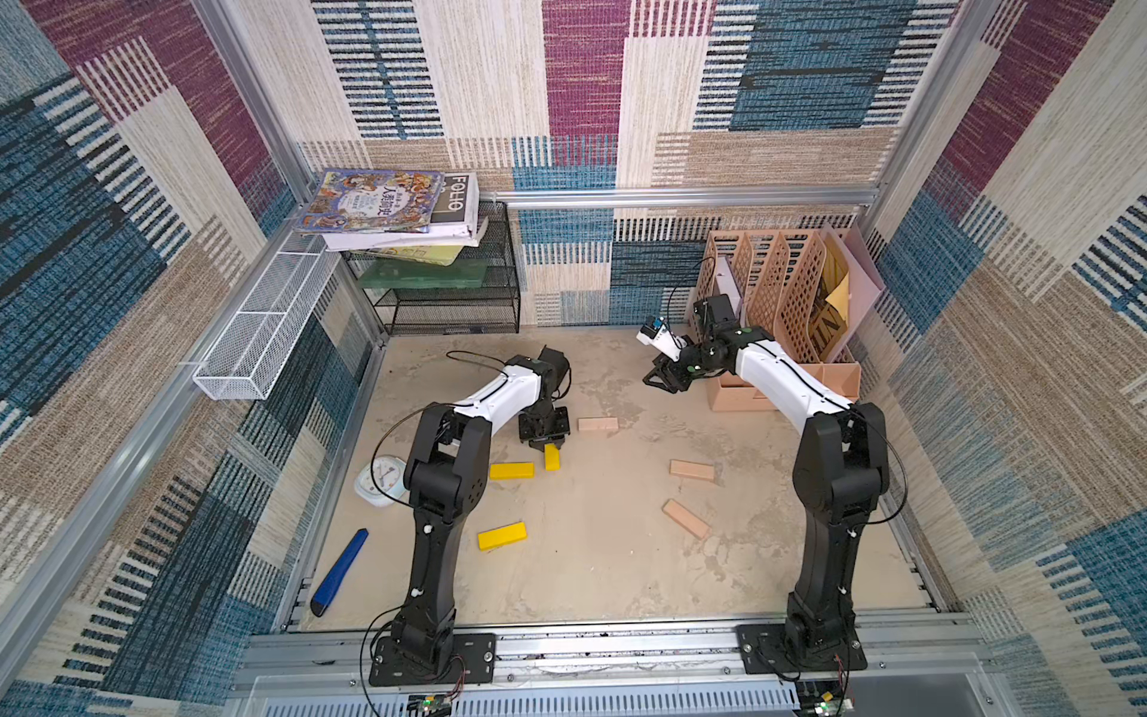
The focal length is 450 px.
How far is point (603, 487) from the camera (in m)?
0.951
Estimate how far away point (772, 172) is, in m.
0.942
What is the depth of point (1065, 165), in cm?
60.7
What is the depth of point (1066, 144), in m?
0.605
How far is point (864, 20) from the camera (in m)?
0.737
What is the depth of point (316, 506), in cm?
97.3
